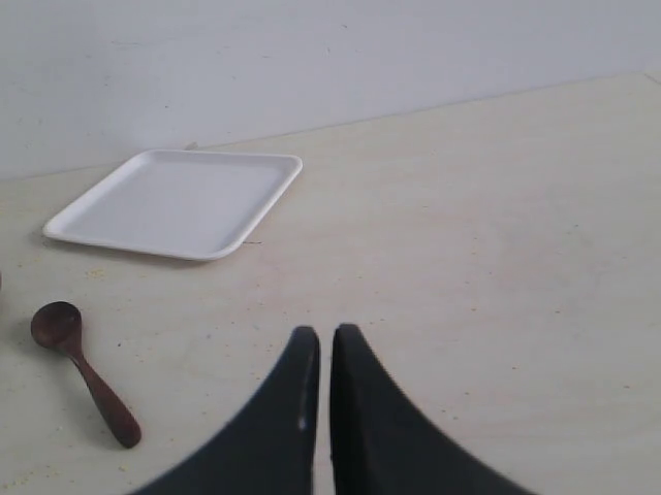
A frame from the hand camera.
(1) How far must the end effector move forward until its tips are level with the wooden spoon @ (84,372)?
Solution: 22.6cm
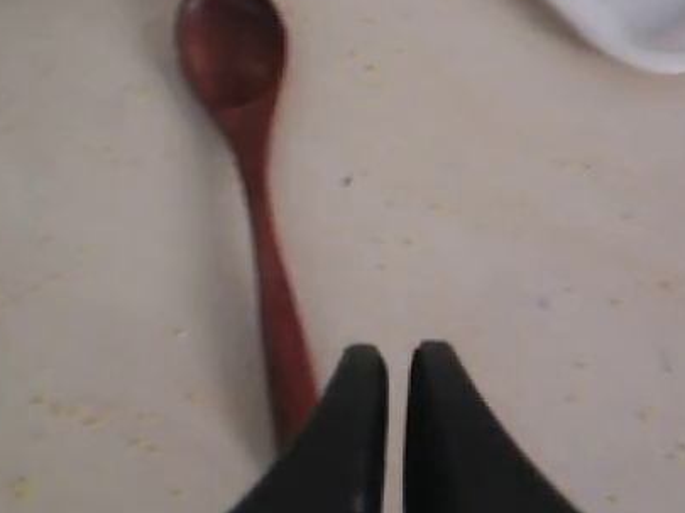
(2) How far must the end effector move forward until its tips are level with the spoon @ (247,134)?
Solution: 17.5cm
